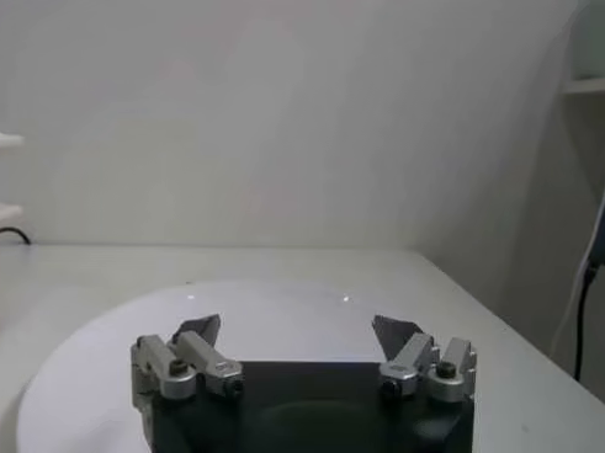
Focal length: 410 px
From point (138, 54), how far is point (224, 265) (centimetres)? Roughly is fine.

Estimated: 34 cm.

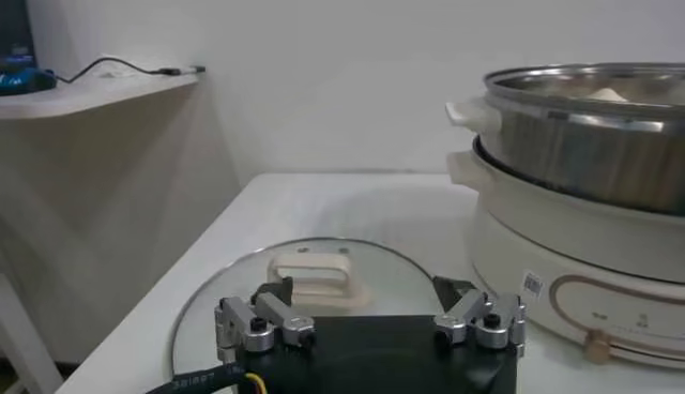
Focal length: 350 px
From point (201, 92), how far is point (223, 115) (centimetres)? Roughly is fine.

Estimated: 6 cm.

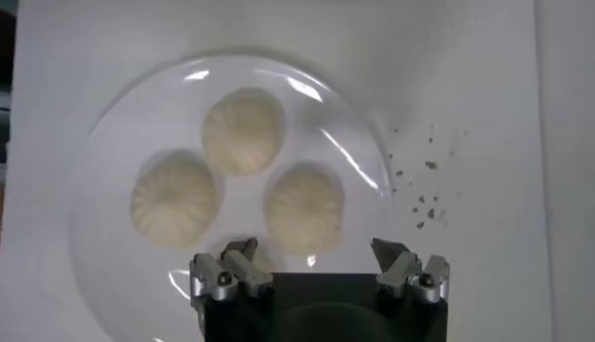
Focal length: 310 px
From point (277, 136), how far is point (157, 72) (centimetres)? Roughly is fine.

Estimated: 15 cm.

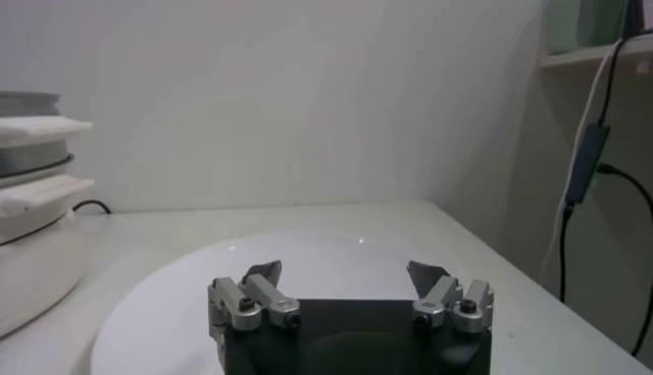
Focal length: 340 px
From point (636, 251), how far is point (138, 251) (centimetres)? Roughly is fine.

Estimated: 96 cm.

